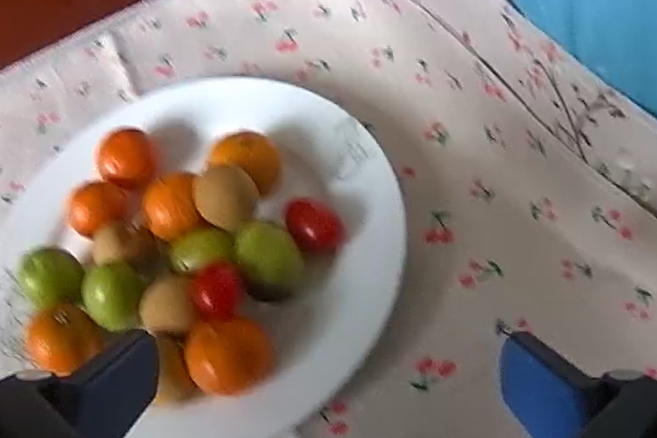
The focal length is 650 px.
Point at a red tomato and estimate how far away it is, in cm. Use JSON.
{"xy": [310, 221], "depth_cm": 26.9}
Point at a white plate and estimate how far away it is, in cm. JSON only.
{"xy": [325, 331], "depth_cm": 25.1}
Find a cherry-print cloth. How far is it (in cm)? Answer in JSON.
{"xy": [562, 217], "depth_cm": 26.6}
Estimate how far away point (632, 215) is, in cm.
22.5
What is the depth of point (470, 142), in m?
0.30
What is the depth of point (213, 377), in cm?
23.1
